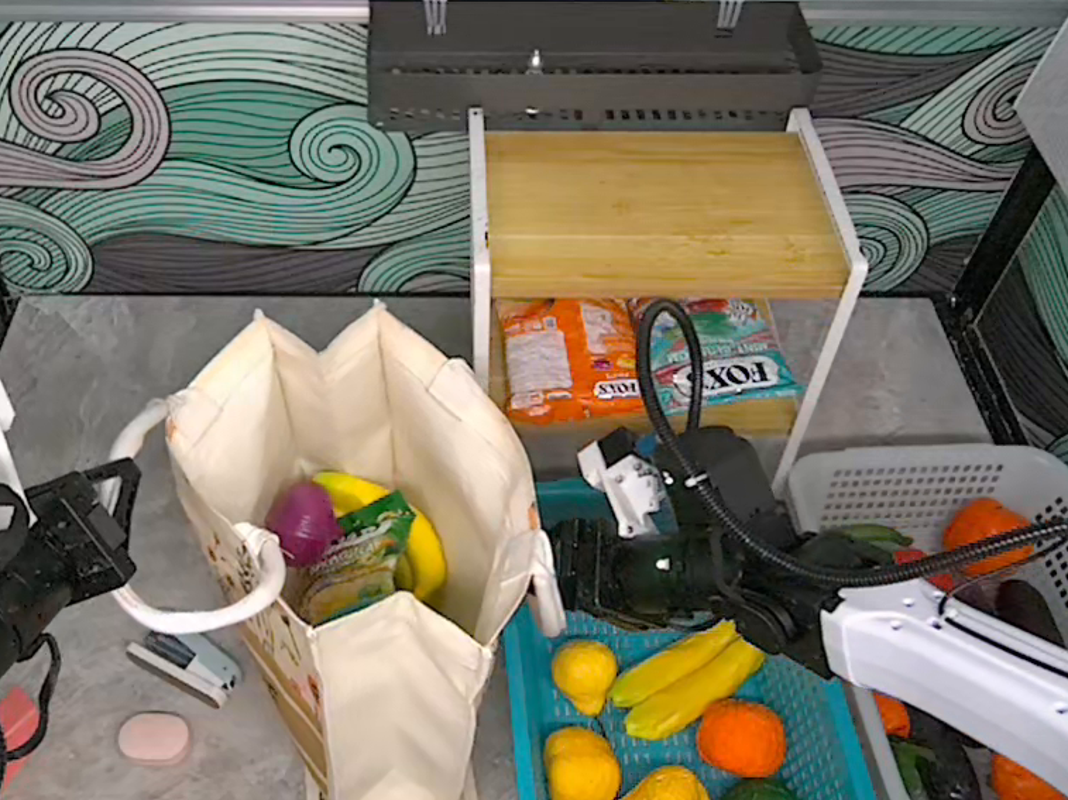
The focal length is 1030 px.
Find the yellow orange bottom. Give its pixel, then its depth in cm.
(584, 773), 82.0 cm
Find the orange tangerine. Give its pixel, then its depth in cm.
(744, 738), 83.3 cm
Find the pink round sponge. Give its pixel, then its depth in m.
(147, 738), 0.878 m
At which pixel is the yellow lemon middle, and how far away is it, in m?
(586, 672), 0.884 m
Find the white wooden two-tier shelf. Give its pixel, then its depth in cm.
(560, 216), 82.2 cm
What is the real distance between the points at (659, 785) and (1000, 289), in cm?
78.0
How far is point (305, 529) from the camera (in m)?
0.899
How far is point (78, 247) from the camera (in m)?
1.228
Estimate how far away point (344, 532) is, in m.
0.925
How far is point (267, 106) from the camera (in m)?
1.082
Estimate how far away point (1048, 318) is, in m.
1.130
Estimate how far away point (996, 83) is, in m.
1.057
